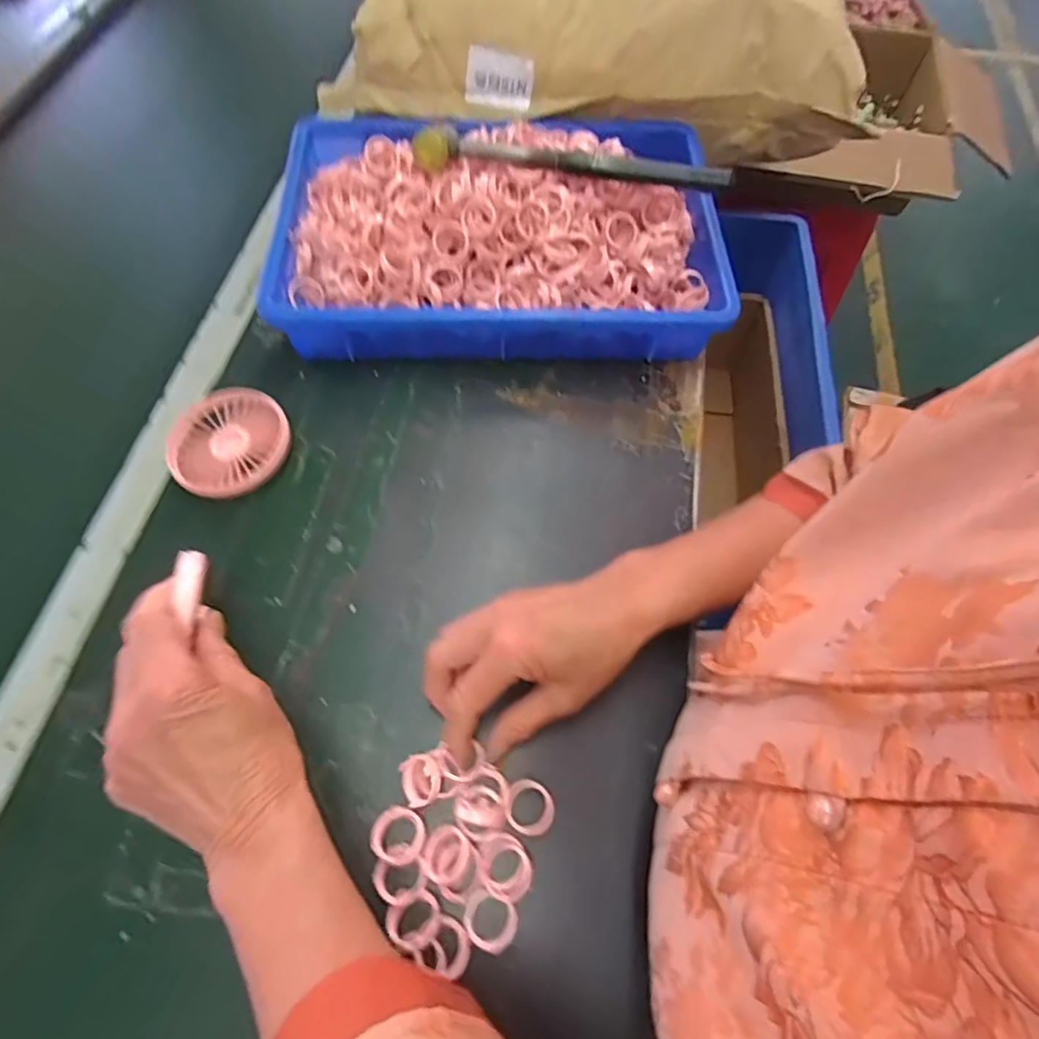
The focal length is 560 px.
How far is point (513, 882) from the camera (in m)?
0.312
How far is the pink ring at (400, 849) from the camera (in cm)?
32.1
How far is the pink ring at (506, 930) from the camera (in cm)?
30.8
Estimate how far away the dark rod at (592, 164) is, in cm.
41.9
